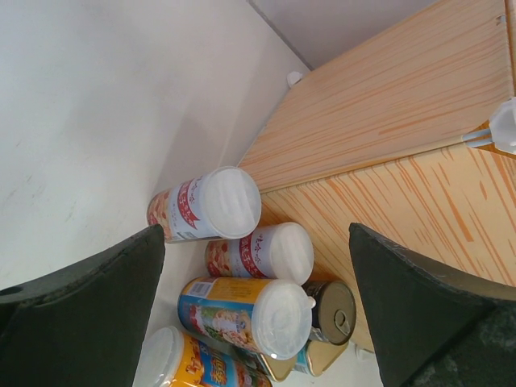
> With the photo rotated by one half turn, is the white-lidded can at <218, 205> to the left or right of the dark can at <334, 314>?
Right
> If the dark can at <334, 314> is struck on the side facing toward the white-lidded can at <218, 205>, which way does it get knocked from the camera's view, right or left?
Right
